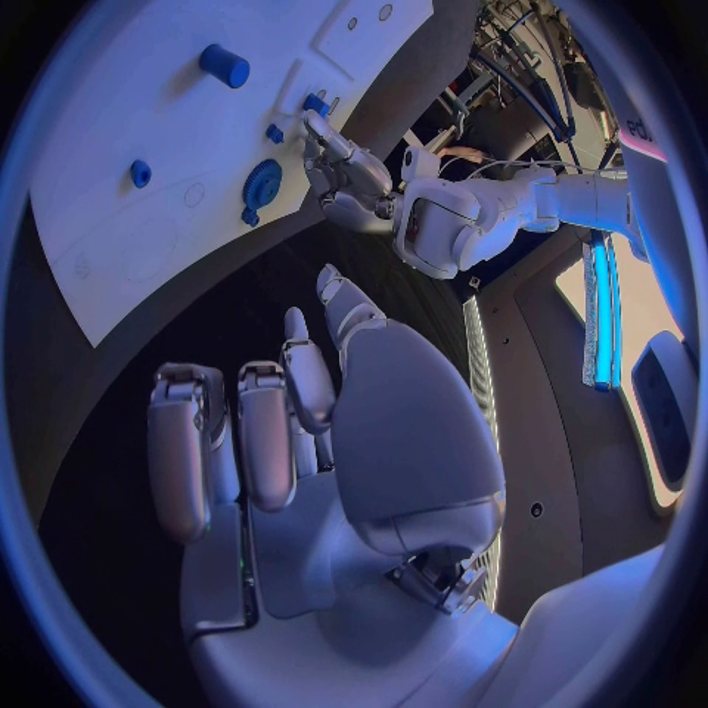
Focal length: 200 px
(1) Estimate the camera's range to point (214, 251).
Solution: Estimated at 24.2 cm.
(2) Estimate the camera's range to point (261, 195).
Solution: Estimated at 20.7 cm.
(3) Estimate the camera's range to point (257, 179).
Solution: Estimated at 18.9 cm.
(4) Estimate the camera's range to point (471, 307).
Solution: Estimated at 256.4 cm.
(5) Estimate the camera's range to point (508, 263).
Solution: Estimated at 231.7 cm.
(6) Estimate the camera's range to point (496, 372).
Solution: Estimated at 166.6 cm.
